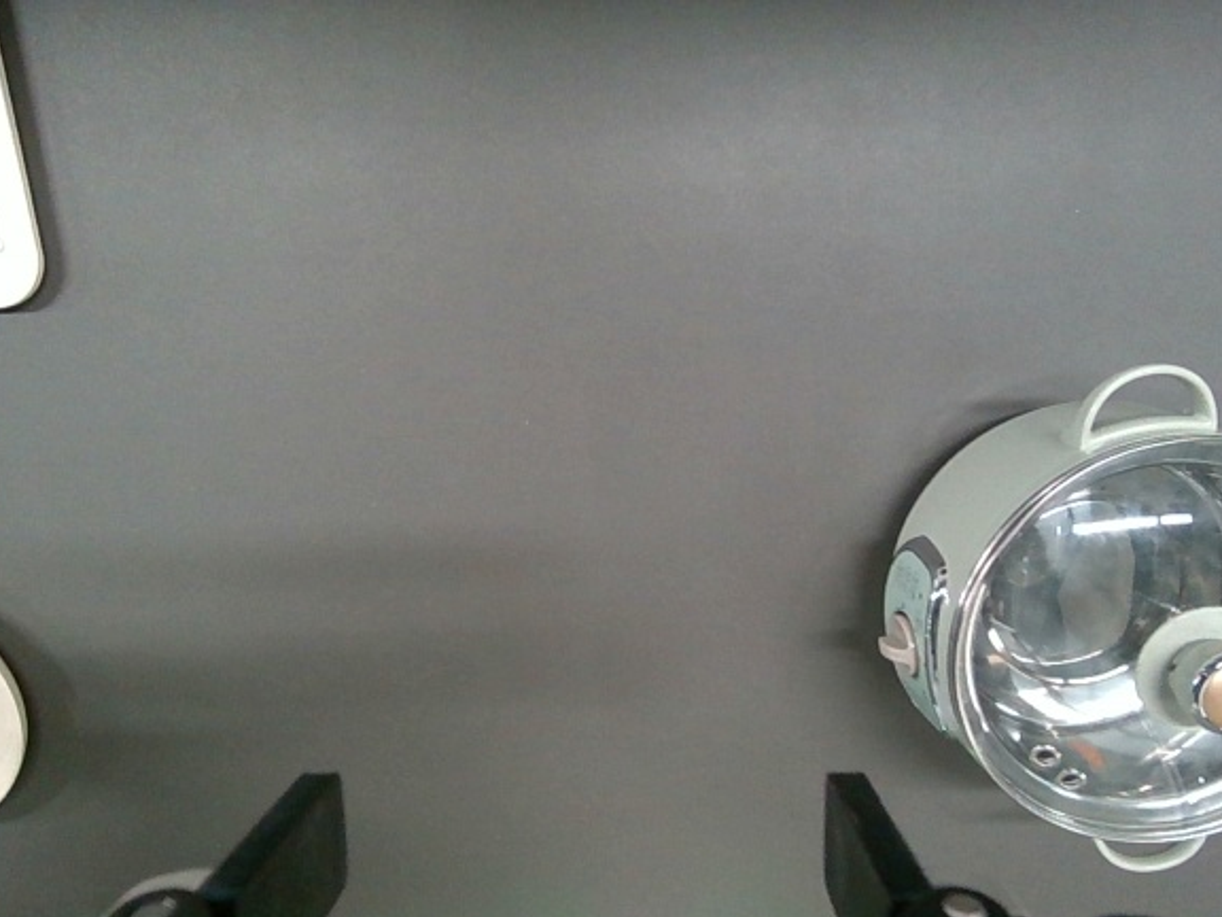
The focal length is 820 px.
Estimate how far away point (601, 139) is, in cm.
51.2
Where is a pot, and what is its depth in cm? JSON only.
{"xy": [1100, 648], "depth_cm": 55.0}
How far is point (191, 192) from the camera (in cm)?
52.6
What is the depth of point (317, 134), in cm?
51.6
